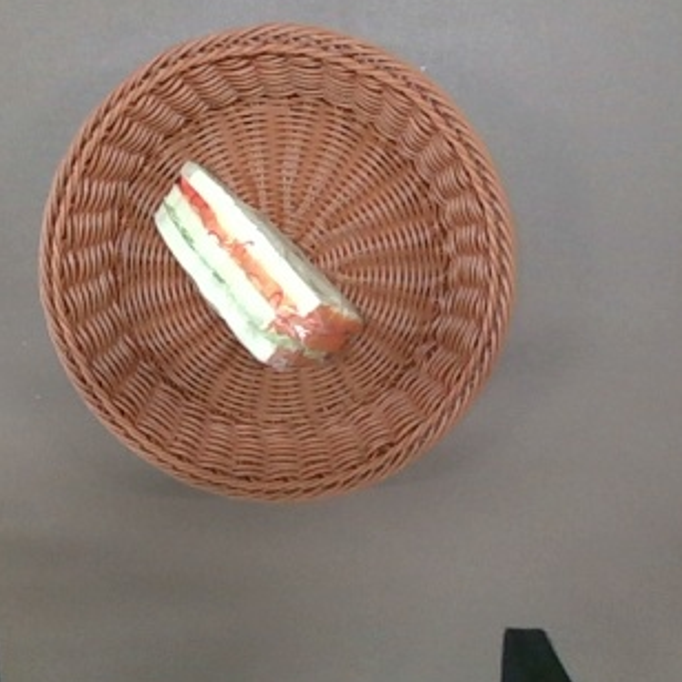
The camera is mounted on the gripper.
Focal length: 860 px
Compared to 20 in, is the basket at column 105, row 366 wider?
No
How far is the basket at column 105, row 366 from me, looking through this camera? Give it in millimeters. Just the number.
557
